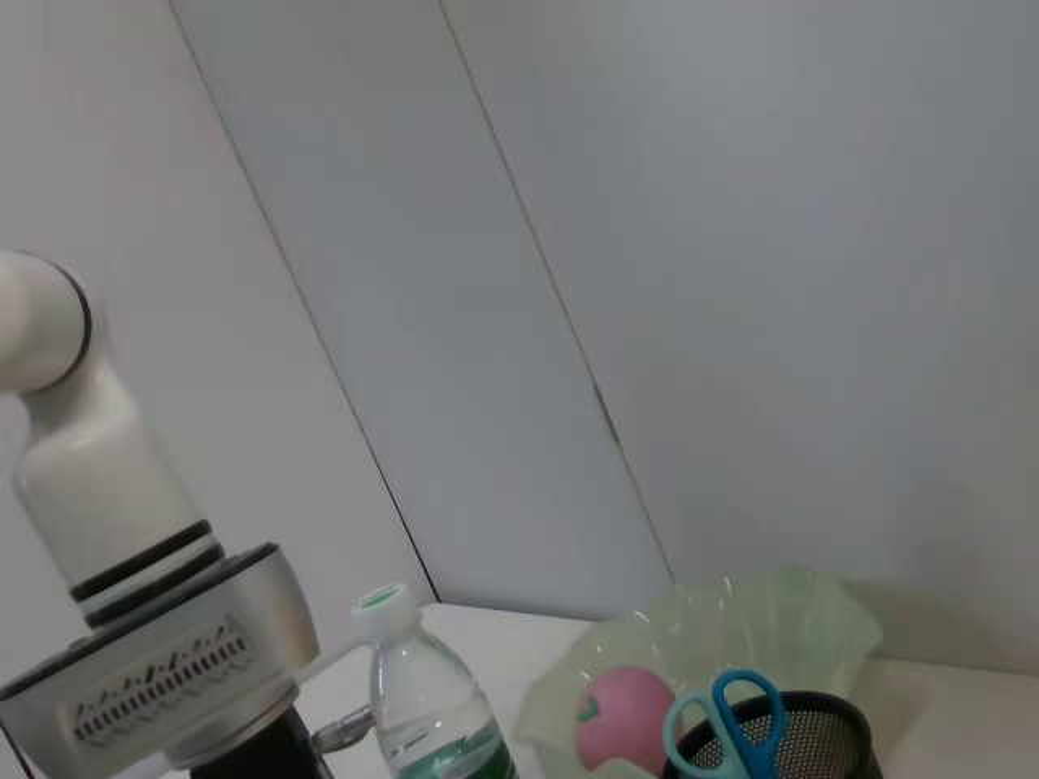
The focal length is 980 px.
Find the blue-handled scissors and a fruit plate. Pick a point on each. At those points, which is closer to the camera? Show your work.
Blue-handled scissors: pixel (737, 750), depth ≈ 39.2 cm
Fruit plate: pixel (788, 624), depth ≈ 61.7 cm
Comparison: 39.2 < 61.7
Answer: blue-handled scissors
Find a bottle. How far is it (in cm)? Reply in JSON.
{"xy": [439, 731], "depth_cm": 49.9}
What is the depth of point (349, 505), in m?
1.009
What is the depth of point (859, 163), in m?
0.482
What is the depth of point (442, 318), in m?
0.821
